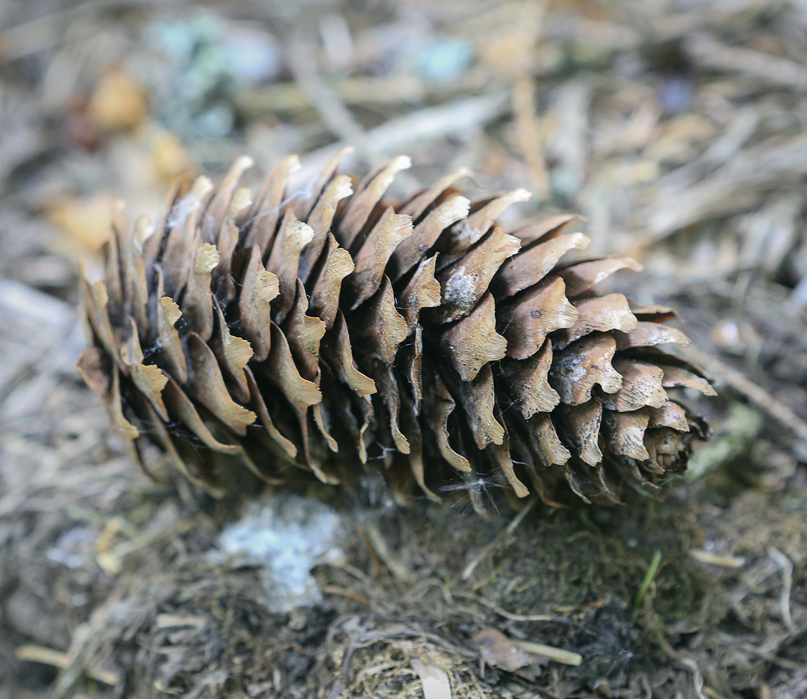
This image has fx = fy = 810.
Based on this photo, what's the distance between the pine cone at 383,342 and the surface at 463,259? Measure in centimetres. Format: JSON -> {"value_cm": 1.5}
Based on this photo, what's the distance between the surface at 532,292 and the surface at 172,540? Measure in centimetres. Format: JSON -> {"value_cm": 6.6}
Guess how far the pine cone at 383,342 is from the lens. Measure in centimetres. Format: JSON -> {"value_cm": 10.0}
